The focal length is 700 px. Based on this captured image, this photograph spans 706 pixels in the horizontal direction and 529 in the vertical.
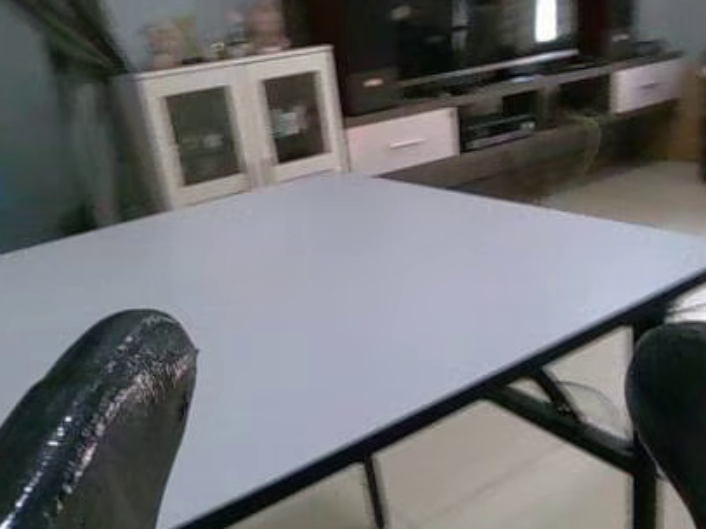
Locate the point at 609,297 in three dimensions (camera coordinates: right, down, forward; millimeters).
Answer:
(196, 25, 533)

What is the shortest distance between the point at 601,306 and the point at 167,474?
1.573 feet

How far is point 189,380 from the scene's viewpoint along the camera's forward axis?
0.337ft

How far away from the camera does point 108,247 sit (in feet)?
3.01

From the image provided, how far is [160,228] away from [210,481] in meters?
0.64

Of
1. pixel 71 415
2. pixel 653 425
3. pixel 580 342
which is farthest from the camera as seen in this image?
pixel 580 342

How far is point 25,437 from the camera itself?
6.7 centimetres

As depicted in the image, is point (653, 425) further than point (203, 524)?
No

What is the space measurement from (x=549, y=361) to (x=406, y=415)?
0.12 m

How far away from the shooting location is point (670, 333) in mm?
96

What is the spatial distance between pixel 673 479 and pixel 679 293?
19.60 inches

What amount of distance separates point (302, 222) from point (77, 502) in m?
0.84

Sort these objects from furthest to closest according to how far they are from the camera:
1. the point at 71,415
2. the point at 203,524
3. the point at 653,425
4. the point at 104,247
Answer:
the point at 104,247 → the point at 203,524 → the point at 653,425 → the point at 71,415

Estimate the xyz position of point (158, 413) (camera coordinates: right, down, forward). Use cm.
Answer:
(-2.4, 1.9, 8.7)

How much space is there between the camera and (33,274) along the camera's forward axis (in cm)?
86.8

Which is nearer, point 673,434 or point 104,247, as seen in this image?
point 673,434

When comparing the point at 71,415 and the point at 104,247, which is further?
the point at 104,247

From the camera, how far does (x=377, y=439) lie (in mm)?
415

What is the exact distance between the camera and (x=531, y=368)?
477 millimetres

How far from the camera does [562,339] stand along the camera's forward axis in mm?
496

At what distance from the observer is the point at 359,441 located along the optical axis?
16.02 inches

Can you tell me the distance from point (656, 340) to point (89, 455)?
75mm

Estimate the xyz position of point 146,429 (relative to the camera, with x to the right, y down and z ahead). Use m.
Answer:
(-0.024, 0.019, 0.082)
